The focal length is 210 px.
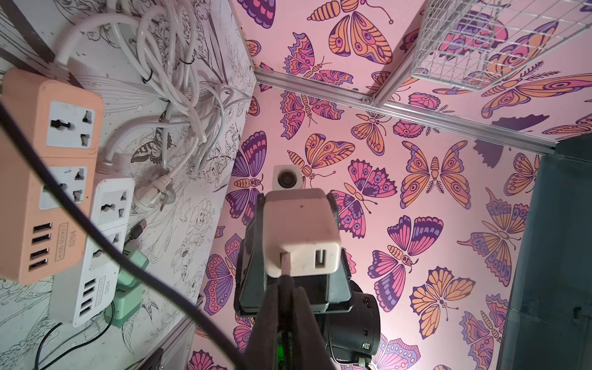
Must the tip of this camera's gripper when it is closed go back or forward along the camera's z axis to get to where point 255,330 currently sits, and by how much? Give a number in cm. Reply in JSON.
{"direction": "back", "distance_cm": 3.0}

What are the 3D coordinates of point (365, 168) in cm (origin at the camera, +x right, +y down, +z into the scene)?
(25.8, -4.1, 67.4)

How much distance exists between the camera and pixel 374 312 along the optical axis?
22.8cm

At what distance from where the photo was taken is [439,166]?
65.9 centimetres

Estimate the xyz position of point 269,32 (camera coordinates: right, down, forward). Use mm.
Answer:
(-41, -349, 520)

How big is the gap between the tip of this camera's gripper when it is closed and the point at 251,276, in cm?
5.9

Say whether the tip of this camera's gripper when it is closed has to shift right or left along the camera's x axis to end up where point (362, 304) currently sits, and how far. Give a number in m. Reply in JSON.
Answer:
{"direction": "right", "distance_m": 0.086}

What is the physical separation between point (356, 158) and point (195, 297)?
64.1cm

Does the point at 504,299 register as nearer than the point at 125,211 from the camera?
No

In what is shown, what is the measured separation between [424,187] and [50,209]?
80.1cm

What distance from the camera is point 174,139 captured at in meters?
0.356

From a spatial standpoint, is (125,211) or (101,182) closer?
(101,182)

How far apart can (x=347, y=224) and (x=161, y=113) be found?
57.2 centimetres

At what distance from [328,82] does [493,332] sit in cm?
87.5

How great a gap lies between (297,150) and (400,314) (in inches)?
23.03

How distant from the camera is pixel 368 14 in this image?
400mm

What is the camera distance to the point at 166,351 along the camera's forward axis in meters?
0.511

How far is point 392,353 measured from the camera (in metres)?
0.642

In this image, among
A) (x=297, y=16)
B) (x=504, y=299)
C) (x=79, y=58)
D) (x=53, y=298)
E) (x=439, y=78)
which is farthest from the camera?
(x=504, y=299)

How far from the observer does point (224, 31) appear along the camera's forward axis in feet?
1.405

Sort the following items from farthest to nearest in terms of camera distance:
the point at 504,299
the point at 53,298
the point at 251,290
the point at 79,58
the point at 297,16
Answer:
the point at 504,299 > the point at 297,16 > the point at 53,298 > the point at 79,58 > the point at 251,290

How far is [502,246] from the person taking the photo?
2.091 feet

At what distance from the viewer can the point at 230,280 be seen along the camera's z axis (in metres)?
0.688

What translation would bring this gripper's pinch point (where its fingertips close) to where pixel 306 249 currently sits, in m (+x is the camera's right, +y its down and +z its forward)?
(0.010, -0.018, 0.010)

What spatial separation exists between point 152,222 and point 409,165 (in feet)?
2.309

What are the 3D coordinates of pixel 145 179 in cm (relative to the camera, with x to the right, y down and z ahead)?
(-21.1, -0.3, 31.2)

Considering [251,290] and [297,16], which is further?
[297,16]
